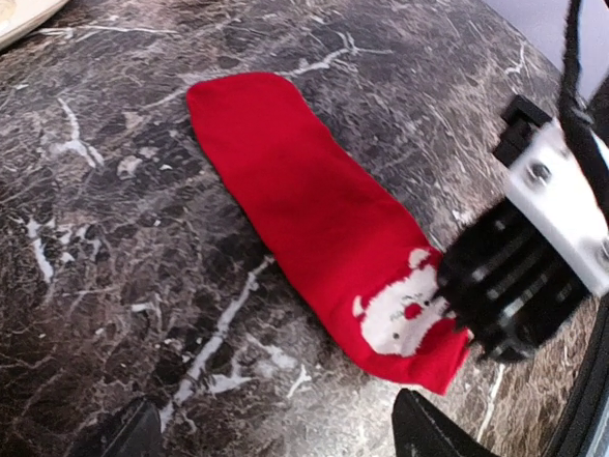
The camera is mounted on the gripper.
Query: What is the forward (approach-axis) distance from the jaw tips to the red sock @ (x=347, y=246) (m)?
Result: 0.102
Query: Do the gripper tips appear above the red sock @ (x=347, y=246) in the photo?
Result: no
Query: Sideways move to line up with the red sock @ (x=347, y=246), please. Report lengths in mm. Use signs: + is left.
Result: -39
